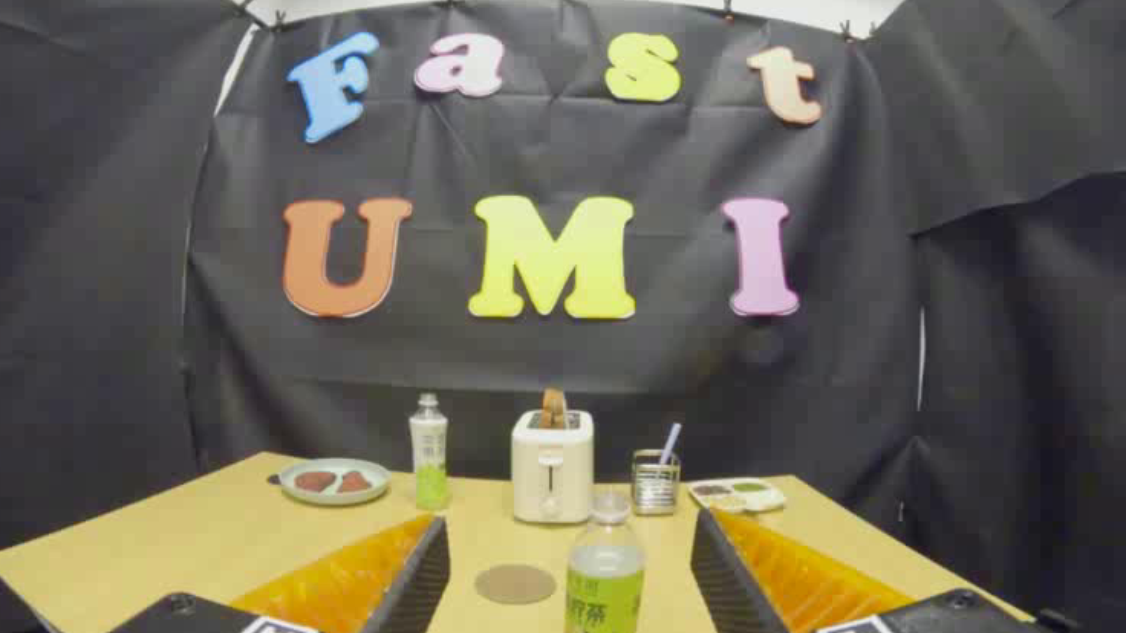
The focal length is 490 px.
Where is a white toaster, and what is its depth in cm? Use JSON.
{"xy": [553, 453], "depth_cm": 71.4}
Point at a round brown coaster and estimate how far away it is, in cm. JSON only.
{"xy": [511, 583], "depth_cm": 48.6}
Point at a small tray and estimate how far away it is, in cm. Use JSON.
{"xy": [322, 494], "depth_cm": 67.8}
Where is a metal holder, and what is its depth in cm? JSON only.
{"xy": [655, 479], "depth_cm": 76.3}
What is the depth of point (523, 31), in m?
1.072
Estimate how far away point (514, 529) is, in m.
0.671
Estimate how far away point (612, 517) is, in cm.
33.5
